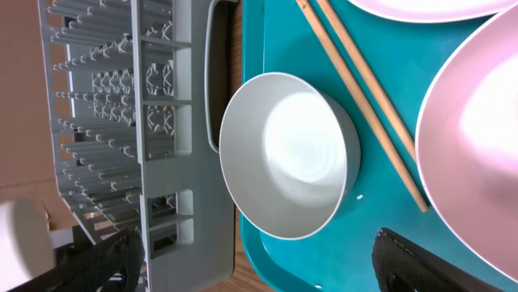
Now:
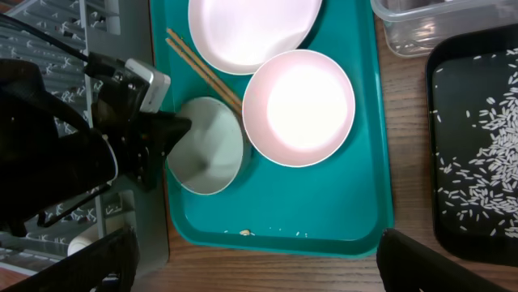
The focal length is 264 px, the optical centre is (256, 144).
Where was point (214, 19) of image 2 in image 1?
out of view
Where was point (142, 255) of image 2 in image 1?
[197, 272]
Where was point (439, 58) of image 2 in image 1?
out of view
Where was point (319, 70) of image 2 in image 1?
out of view
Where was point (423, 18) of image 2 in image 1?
out of view
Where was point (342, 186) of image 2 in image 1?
out of view
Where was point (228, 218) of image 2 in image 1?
[325, 269]
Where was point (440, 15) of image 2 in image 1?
out of view
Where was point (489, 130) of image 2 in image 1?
out of view
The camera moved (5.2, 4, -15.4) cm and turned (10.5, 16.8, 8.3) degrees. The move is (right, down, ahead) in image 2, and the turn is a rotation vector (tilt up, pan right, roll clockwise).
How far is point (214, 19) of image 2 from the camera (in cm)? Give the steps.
Same point in image 1: out of view, so can't triangulate
Estimated depth ≈ 36.2 cm
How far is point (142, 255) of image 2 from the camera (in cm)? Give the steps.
Same point in image 1: (197, 272)
Lens distortion: small
Corrected for the turn = (197, 272) rotated by (-10.5, -16.8, -8.3) degrees = (122, 375)
Shift in y = 375 - 255 = 120 px
Pixels from centre = 375 - 144 = 231 px
Depth = (focal length * move down - pixels from centre * move ahead) / shift = (264 * 4 - 231 * (-15.4)) / 120 = (1056 - (-3557.4)) / 120 = 4613.4 / 120 = 38.4 cm
